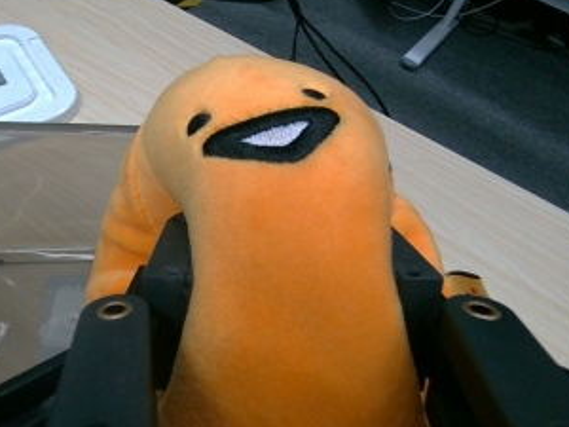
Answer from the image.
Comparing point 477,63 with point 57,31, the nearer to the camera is point 57,31.
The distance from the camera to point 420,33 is 1.87 m.
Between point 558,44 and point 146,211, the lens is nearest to point 146,211.
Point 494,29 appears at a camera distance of 2.02 m.
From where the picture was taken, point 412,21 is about 1.91 m away.
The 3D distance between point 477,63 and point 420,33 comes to 0.27 m.
